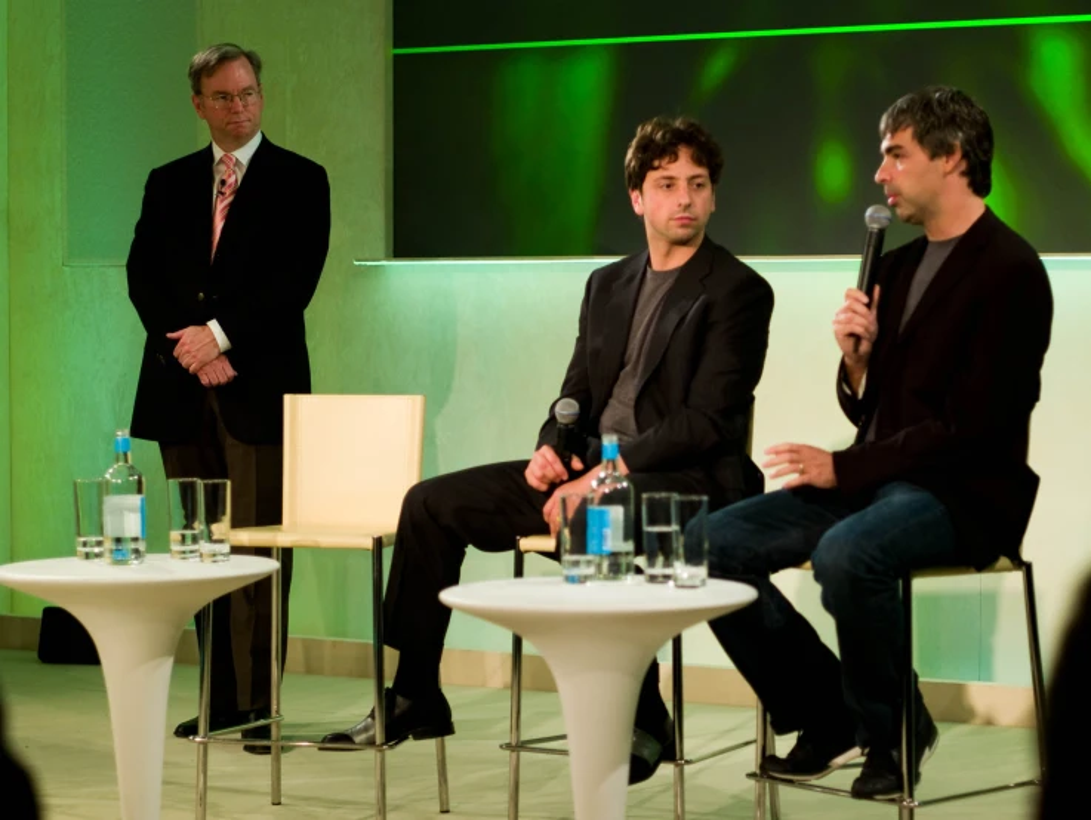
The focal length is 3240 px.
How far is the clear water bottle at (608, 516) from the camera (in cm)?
571.9
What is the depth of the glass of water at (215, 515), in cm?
667.2
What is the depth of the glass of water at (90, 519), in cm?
659.0
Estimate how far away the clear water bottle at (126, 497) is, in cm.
638.3
